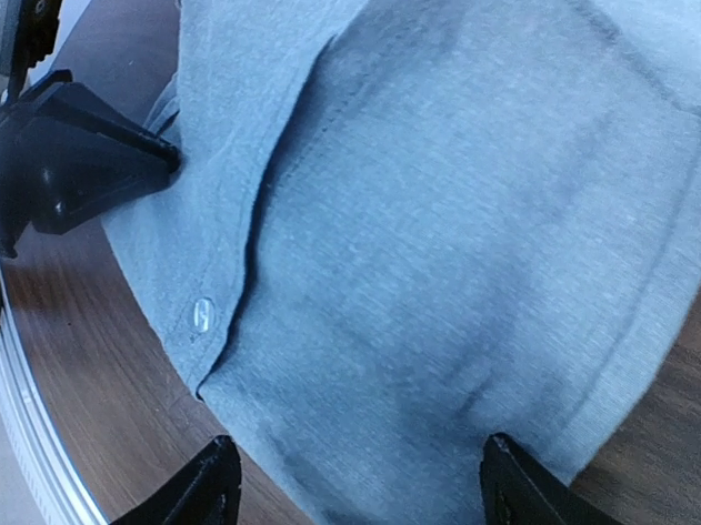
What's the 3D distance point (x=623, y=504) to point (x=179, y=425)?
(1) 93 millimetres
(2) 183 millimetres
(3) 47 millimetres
(2)

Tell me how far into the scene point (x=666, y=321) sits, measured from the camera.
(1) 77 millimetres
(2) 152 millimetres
(1)

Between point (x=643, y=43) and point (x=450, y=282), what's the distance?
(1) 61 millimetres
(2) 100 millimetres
(2)

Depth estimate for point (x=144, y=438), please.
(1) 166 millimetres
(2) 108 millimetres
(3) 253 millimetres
(1)

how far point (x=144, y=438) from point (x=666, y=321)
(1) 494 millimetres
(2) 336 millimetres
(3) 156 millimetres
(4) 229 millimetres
(4)

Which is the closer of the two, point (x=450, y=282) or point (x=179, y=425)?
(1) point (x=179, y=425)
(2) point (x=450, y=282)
(2)

